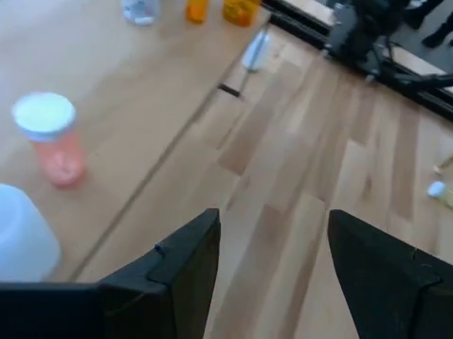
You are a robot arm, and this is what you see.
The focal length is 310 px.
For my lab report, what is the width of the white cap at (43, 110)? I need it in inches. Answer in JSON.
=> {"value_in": 1.1}
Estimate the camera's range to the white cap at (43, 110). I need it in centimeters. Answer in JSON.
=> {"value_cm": 15.3}
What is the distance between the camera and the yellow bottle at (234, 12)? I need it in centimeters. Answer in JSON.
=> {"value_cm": 33.9}
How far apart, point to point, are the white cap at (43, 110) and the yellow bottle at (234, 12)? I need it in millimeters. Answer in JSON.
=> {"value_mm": 251}
